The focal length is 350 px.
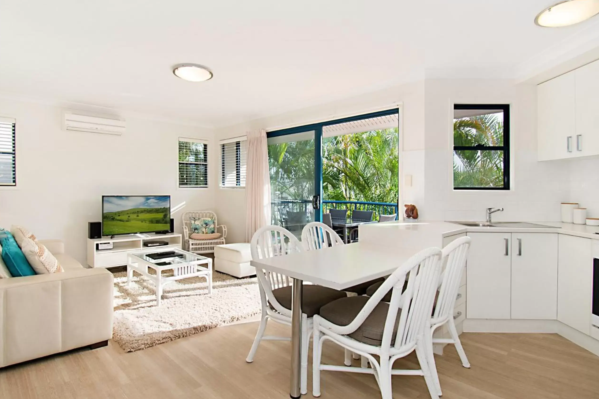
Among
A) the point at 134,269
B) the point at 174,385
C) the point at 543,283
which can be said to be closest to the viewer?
the point at 174,385

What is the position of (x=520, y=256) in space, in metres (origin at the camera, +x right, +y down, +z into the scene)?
(1.87, 0.48, 3.14)

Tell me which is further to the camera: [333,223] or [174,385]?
[333,223]

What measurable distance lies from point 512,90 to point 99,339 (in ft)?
14.3

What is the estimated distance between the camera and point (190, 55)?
126 inches

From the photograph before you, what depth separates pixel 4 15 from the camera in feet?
7.86

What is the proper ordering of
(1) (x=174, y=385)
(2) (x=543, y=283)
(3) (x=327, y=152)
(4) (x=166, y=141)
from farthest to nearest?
(3) (x=327, y=152) → (4) (x=166, y=141) → (2) (x=543, y=283) → (1) (x=174, y=385)

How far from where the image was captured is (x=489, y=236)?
10.3 ft

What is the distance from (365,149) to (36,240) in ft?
22.3

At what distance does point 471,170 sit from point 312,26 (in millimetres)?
2268

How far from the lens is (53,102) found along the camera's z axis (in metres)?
4.74

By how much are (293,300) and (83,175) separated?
4.48 metres

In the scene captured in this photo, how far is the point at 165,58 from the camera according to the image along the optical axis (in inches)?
129

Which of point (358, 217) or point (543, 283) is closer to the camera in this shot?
point (543, 283)

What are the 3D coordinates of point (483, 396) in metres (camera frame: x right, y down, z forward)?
(1.08, 1.16, 2.17)

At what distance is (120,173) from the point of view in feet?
17.9

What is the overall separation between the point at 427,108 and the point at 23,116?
5.09 metres

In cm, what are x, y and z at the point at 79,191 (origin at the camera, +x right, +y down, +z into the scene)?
(-324, -12, 503)

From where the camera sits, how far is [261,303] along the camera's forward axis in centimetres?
239

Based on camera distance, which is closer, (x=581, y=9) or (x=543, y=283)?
(x=581, y=9)

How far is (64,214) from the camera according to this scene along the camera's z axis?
16.0ft

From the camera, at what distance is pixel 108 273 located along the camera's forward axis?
2.62m

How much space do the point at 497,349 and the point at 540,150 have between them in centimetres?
202
